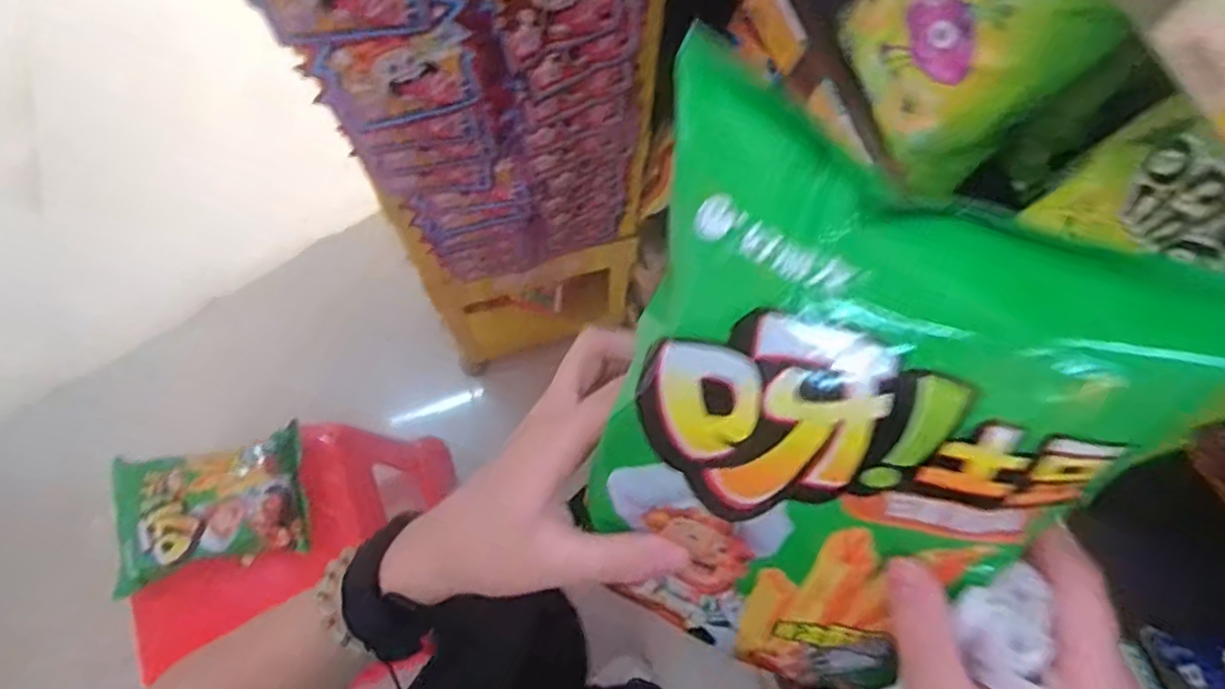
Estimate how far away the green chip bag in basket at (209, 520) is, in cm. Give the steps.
Opposite edges: (115, 530), (303, 491)
Physical span: about 22.8 cm
Apparent span = sqrt((303 - 115)^2 + (530 - 491)^2) = 192 px
Focal length: about 690 px
Distance = focal length * physical span / apparent span = 690 * 22.8 / 192 = 81.9 cm
